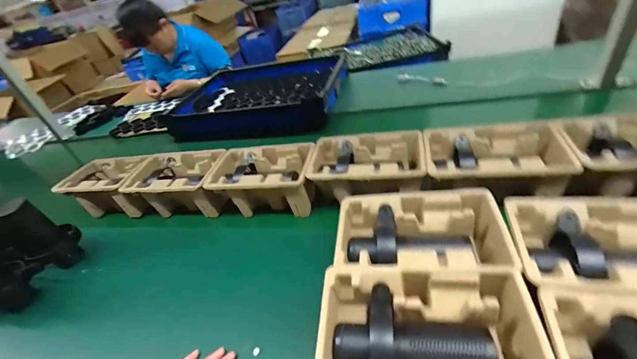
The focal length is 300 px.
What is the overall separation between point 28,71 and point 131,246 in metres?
2.151

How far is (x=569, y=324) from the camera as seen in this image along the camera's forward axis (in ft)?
1.059

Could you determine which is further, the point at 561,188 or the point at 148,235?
the point at 148,235

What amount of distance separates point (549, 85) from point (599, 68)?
108mm

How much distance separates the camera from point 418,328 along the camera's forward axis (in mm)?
358

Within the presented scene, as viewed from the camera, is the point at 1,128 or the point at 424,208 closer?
the point at 424,208

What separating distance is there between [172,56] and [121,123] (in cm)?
39.0

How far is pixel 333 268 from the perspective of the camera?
1.315 ft

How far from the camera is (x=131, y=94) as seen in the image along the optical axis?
1.685m

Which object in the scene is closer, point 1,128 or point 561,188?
point 561,188

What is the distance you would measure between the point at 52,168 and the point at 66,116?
10.68 inches

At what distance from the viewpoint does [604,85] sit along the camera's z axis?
2.491 feet

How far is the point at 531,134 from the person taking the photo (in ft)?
1.826

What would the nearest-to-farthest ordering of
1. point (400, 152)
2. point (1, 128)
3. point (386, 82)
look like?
point (400, 152)
point (386, 82)
point (1, 128)

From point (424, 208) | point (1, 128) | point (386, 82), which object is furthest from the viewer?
point (1, 128)

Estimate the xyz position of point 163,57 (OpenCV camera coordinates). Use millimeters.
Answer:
(-722, -568, 1402)

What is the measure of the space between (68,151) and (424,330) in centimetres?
140.6

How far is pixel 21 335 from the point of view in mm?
541

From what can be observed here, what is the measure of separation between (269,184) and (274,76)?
859 millimetres

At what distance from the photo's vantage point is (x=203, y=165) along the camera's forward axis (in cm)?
71.8

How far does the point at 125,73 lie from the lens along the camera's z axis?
2346mm

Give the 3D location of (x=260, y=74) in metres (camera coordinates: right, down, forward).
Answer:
(-0.252, -0.456, 1.316)

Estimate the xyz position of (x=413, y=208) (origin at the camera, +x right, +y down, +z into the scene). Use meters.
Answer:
(0.151, 0.045, 0.478)
